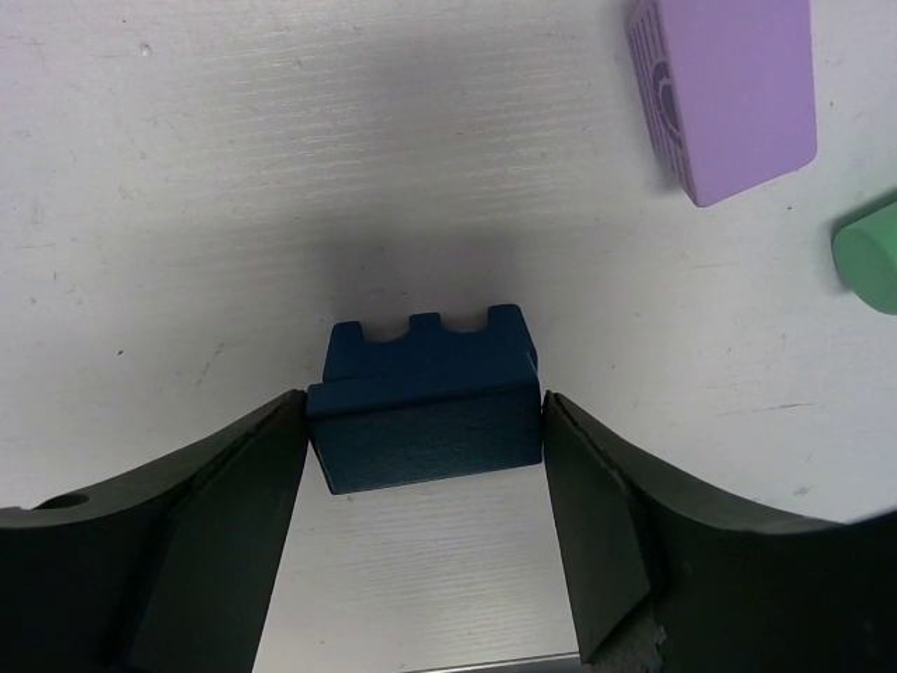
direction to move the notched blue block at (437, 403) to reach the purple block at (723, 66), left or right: right
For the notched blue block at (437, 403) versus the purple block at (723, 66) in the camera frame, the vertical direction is down.
